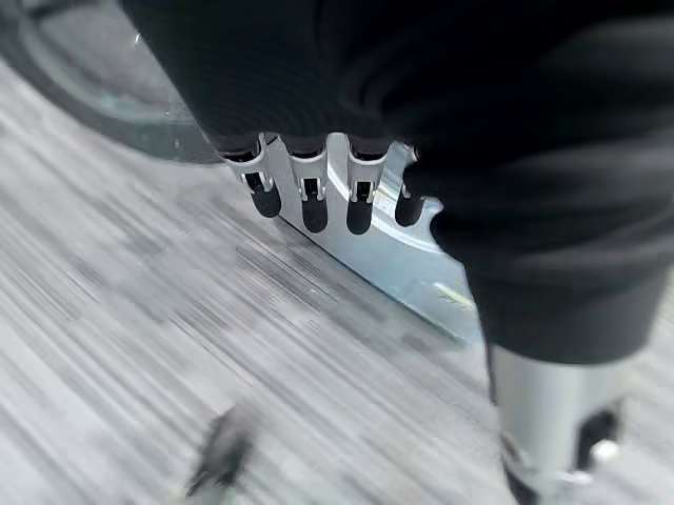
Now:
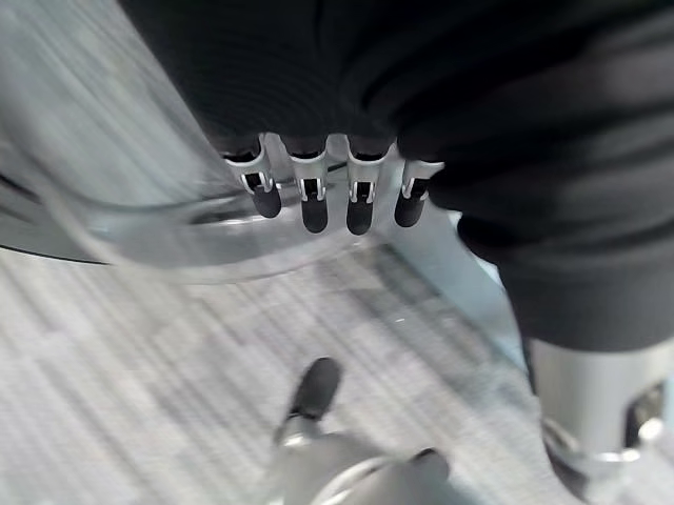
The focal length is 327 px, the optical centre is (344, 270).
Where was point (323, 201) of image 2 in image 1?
on the gripper
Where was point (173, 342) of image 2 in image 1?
[65, 305]
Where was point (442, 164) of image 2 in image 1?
on the gripper
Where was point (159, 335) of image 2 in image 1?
[49, 298]
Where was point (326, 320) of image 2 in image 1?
[237, 277]
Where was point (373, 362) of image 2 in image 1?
[283, 311]
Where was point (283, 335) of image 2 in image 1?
[191, 292]
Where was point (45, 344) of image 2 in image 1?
out of view
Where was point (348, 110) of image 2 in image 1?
on the gripper
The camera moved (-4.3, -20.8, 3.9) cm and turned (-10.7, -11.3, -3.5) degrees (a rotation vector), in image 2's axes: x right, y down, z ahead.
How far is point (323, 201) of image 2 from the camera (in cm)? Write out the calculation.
In image 1: it moves with the camera, so can't triangulate
Estimated depth ≈ 17.5 cm
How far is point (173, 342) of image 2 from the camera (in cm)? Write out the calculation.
In image 1: (65, 305)
Lens distortion: small
With the camera's turn undone = (65, 305) rotated by (10.7, 11.3, 3.5) degrees = (161, 230)
Parallax in y = 230 - 342 = -112 px
Pixels from centre = 230 - 270 = -40 px
Depth = (focal length × move down - pixels from centre × move ahead) / parallax = (327 × (-20.8) - (-40) × 3.9) / (-112) = (-6801.6 - (-156)) / (-112) = -6645.6 / (-112) = 59.3 cm
